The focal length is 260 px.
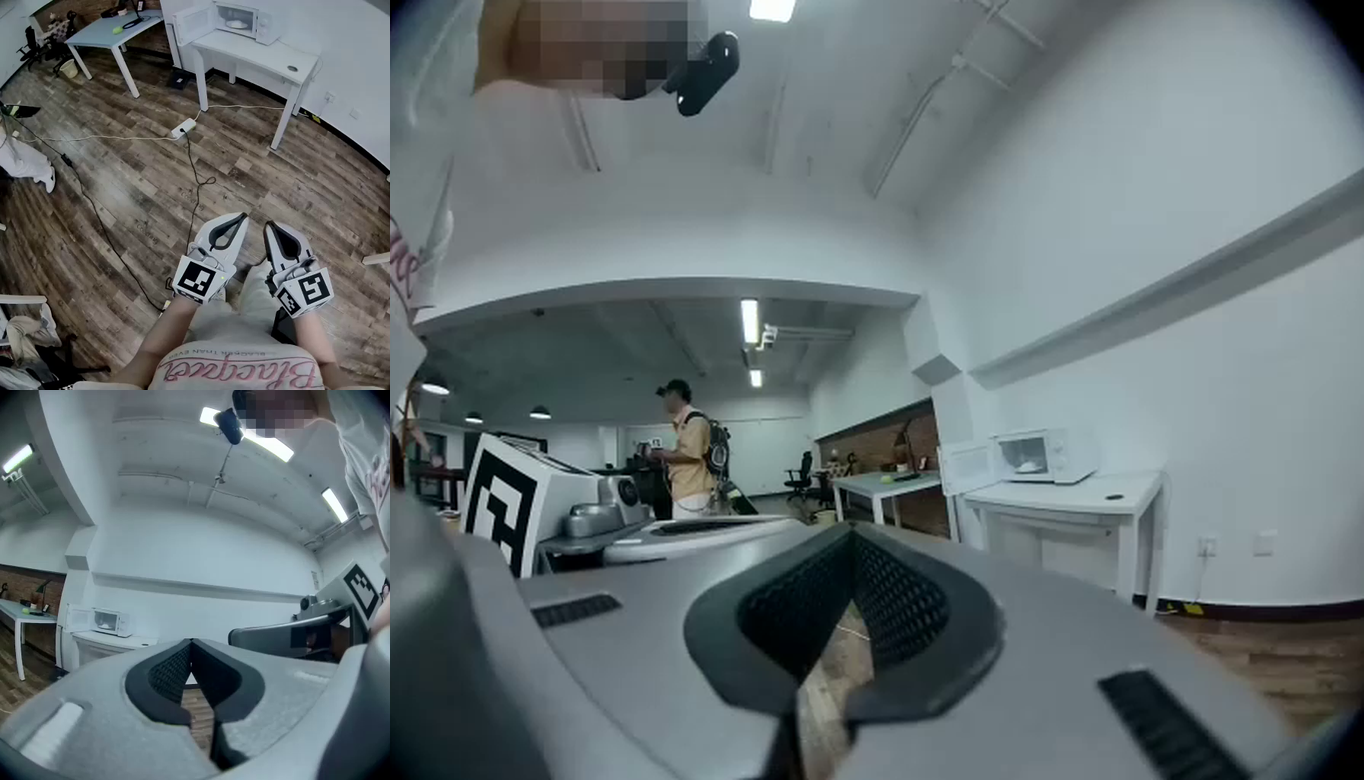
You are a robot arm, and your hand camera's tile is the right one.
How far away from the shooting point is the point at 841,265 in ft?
5.69

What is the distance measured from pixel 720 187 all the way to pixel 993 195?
1947 millimetres

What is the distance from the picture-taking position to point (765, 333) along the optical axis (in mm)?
3491

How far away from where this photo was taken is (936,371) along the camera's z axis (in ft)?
6.43

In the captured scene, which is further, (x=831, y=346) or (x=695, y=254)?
(x=831, y=346)

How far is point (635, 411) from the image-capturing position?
4.43 meters

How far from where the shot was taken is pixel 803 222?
169.7cm

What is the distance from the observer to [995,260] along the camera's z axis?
1.52m

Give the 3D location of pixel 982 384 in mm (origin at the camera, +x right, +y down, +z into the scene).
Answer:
(767, -39, 1845)

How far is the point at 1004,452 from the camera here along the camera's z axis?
138.2 cm

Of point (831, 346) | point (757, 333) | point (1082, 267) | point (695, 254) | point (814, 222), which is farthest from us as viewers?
point (831, 346)

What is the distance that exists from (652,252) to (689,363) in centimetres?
470.7

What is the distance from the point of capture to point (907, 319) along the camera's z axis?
7.045 ft

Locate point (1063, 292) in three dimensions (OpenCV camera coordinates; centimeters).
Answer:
(94.7, -48.6, 113.9)

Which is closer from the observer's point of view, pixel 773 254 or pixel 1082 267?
pixel 1082 267

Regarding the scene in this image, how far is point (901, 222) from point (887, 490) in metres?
2.26

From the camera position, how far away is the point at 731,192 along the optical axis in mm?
1514

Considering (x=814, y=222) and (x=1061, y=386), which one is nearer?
(x=1061, y=386)

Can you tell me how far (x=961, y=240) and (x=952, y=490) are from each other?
1701 millimetres

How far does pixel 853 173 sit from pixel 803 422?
5.37 meters

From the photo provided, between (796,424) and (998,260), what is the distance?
223.79 inches

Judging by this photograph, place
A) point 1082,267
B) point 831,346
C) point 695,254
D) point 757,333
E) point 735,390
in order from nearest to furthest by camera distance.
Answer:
point 1082,267 < point 695,254 < point 757,333 < point 831,346 < point 735,390

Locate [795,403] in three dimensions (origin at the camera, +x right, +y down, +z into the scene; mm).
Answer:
(-2019, 342, 6293)
